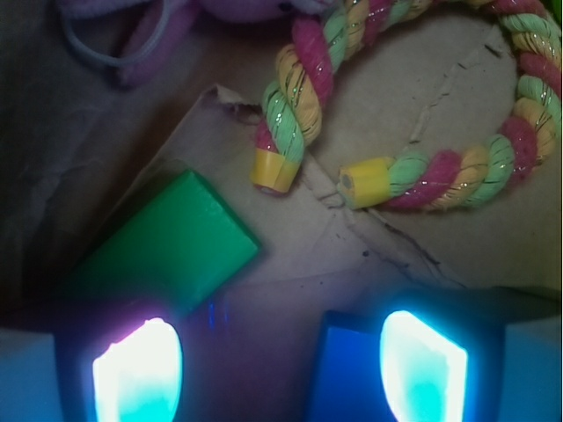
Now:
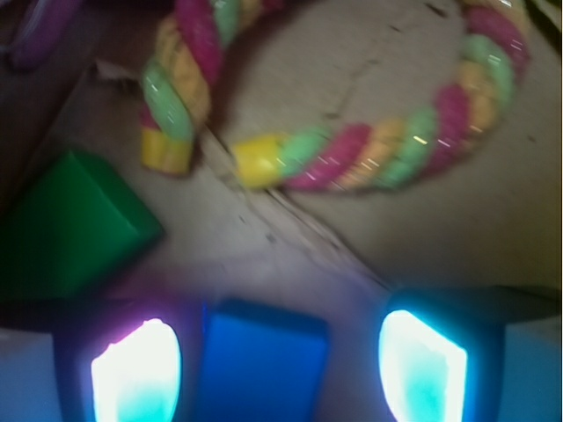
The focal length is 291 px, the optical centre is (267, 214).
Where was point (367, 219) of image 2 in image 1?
[447, 234]
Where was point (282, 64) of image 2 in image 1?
[368, 94]
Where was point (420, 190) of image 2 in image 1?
[489, 207]
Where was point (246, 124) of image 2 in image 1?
[337, 148]
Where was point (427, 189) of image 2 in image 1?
[494, 206]
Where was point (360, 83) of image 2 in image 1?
[435, 113]
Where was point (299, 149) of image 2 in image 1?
[405, 172]
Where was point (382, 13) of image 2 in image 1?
[450, 52]
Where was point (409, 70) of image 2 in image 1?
[475, 103]
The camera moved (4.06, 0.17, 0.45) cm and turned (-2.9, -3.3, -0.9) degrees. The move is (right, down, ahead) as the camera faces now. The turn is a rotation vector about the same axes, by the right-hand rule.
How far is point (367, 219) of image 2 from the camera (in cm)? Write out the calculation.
Same point in image 1: (447, 234)
Lens distortion: too large to triangulate
Estimated depth ≈ 10.0 cm
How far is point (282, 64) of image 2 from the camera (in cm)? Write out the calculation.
Same point in image 1: (368, 94)
Lens distortion: small
With the camera's turn undone = (368, 94) rotated by (2.9, 3.3, 0.9) degrees = (392, 75)
Parallax in x = 392 - 282 = 110 px
Pixels from centre = 392 - 267 = 125 px
Depth = (focal length × move right - pixels from centre × move ahead) / parallax = (291 × 4.06 - 125 × 0.45) / 110 = (1181.46 - 56.25) / 110 = 1125.21 / 110 = 10.2 cm
